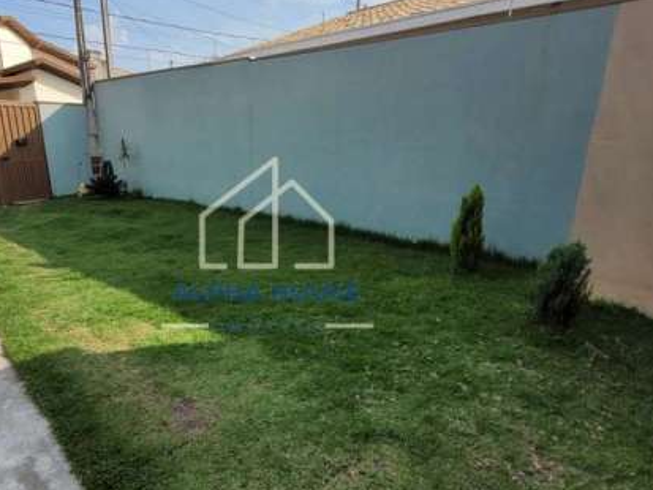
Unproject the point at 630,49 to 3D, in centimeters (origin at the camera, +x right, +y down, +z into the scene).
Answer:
(263, -173, 404)

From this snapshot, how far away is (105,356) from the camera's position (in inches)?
107

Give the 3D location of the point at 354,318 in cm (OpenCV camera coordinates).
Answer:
(21, 62, 355)

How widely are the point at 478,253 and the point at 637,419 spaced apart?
7.78 feet

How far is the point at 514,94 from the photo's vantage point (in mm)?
4840

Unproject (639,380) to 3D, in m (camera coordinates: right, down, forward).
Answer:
(1.92, 0.85, 2.88)

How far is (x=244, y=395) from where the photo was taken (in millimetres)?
2407

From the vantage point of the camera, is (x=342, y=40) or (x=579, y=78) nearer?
(x=579, y=78)

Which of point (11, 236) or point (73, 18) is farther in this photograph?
point (73, 18)

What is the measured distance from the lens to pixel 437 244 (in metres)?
5.68

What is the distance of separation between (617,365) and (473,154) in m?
2.88

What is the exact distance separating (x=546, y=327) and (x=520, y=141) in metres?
2.30

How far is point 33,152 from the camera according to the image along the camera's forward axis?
9708 millimetres

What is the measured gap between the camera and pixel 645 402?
2.64 m

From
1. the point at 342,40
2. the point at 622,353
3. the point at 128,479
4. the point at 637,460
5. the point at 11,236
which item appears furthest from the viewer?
the point at 342,40

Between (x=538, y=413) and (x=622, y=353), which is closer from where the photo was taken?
(x=538, y=413)

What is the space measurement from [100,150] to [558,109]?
1063 cm

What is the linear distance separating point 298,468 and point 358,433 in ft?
1.30

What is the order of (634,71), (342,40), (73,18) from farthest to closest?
(73,18), (342,40), (634,71)

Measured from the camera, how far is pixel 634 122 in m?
4.09

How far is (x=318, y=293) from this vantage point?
160 inches

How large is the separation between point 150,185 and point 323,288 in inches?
294

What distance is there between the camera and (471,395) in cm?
258
